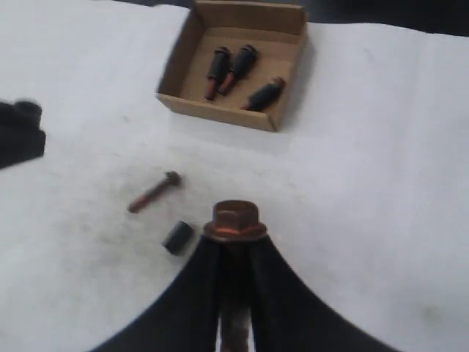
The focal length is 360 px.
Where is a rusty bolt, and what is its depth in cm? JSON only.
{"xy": [235, 223], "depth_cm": 10.6}
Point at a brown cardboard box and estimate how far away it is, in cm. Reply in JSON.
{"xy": [272, 27], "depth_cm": 47.2}
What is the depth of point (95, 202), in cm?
45.8
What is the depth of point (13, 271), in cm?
45.3
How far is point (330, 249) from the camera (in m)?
0.357
